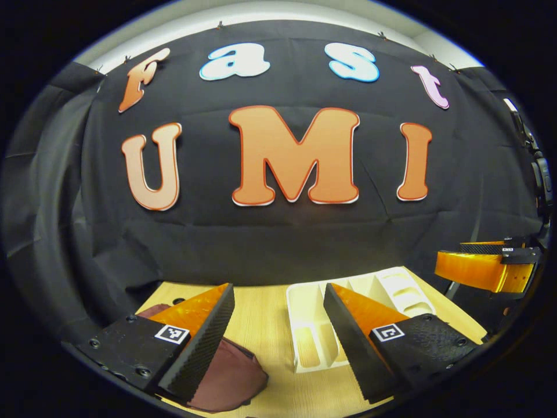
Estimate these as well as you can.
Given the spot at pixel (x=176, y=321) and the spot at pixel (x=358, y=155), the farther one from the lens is the spot at pixel (x=358, y=155).
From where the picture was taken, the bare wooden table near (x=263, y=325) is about 49 centimetres away.
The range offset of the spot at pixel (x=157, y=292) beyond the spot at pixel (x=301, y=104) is 18 centimetres.
